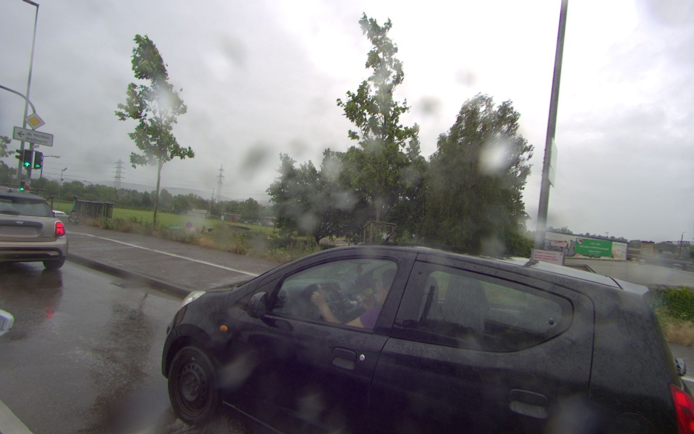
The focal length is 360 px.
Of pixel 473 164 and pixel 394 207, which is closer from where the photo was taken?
pixel 473 164

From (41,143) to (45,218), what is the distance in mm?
15513

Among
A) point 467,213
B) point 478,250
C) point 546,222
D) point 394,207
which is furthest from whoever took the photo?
point 394,207

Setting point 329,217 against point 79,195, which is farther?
point 329,217

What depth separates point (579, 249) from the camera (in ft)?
158

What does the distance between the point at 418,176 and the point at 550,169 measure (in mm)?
3535

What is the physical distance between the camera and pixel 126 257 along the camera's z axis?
8877mm

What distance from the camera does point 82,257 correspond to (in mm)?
8278

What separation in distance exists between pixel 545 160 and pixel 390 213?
1263 inches

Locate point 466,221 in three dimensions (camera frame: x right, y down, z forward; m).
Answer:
(10.54, -0.48, 31.94)

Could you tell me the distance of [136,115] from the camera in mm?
15489

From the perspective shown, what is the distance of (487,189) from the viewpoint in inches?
1226

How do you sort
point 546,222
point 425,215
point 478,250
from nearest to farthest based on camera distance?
point 546,222, point 478,250, point 425,215

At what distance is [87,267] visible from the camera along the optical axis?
7893mm

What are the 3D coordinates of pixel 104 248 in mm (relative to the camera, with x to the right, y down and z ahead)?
(-6886, 582, 10066)

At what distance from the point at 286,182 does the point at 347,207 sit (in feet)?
28.6

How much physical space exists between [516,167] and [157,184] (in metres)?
27.7

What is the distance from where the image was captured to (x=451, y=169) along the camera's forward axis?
108 feet

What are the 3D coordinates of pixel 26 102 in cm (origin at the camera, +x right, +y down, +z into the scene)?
(-1995, -740, 2213)

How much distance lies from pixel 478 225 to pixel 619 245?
26.2 metres

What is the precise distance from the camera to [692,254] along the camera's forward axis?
73.3 m

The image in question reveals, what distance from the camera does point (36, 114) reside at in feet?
57.9

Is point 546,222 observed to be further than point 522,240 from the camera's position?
No
